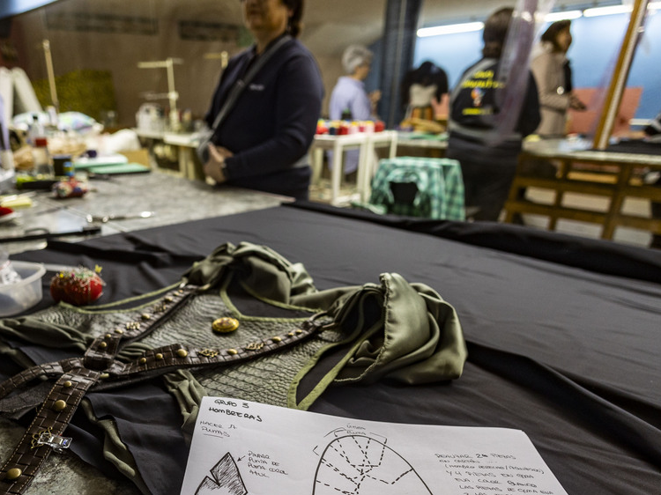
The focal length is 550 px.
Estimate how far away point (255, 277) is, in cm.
107.9
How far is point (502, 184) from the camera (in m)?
2.84
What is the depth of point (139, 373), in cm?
86.6
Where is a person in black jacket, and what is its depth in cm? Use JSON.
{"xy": [482, 129], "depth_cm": 281.6}
